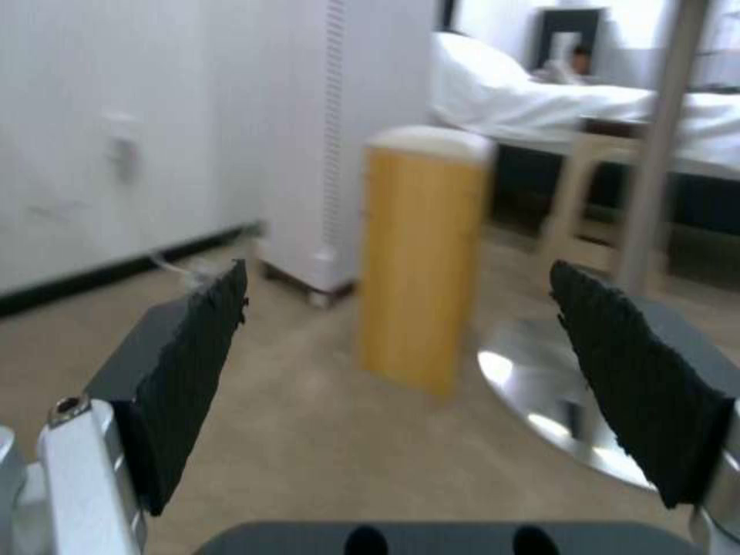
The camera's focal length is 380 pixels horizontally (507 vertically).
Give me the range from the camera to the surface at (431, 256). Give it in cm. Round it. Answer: Approximately 78 centimeters.
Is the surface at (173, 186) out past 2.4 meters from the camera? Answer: No
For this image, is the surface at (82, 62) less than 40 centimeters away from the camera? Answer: No
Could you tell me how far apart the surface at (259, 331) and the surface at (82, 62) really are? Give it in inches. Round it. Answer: I get 29 inches.
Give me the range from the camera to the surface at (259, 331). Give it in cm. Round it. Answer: Roughly 102 centimeters from the viewpoint.
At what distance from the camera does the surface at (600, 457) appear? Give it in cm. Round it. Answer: Roughly 72 centimeters.
